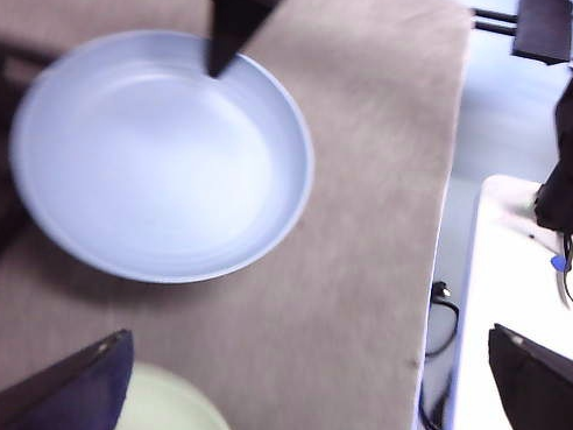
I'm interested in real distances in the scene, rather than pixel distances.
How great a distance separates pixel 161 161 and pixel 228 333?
0.483ft

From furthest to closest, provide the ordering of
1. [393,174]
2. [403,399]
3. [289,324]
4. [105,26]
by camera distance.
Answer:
[105,26], [393,174], [289,324], [403,399]

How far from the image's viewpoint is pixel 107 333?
0.411 m

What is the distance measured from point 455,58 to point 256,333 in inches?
18.81

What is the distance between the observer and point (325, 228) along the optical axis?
0.492m

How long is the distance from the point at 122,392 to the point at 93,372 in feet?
0.054

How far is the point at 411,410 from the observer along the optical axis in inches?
15.14

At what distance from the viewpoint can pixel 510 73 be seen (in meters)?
1.966

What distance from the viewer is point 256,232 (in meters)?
0.425

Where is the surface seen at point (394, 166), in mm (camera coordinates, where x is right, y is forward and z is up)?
(114, 554, 52)

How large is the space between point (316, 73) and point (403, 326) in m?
0.351

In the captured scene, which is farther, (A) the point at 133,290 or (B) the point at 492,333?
(A) the point at 133,290

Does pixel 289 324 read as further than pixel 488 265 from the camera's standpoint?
No

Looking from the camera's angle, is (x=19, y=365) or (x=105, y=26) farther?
(x=105, y=26)

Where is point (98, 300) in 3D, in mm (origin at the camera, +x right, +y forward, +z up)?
(-150, 428, -68)

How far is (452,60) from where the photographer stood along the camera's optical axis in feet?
2.277

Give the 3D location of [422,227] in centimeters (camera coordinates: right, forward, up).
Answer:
(13.0, 50.1, -1.2)

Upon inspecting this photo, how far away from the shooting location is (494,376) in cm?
12.3

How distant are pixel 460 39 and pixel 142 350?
0.587m

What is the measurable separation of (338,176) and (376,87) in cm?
16.4

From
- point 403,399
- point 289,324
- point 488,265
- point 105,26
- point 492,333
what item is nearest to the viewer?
point 492,333

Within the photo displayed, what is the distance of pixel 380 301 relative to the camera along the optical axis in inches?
17.50

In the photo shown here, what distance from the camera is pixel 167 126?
1.433 feet
